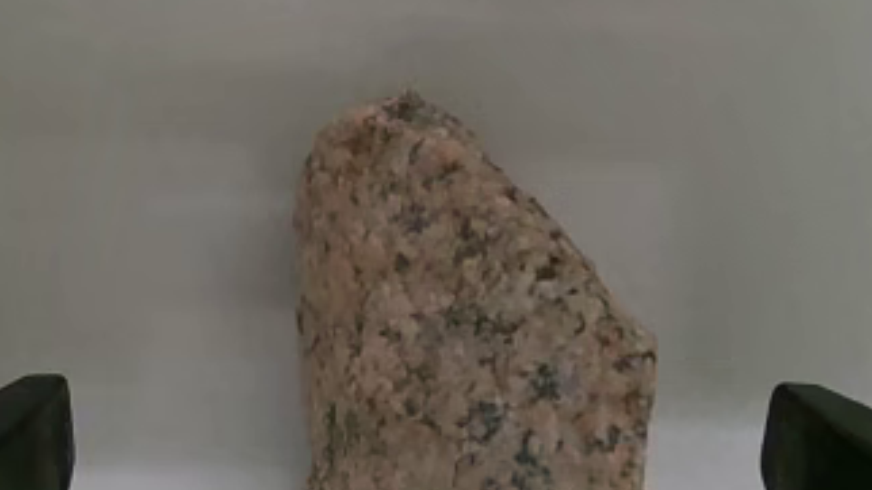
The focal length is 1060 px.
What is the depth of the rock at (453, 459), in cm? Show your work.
True span ≈ 3.1 cm
Edges: (316, 463), (643, 454)
Span in the image = sqrt((643 - 316)^2 + (463 - 454)^2) = 327 px
Depth = focal length * true span / span in the image = 1060 * 3.1 / 327 = 10.0 cm
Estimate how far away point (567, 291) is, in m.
0.093
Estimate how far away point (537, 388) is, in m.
0.092
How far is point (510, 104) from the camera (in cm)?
13.3
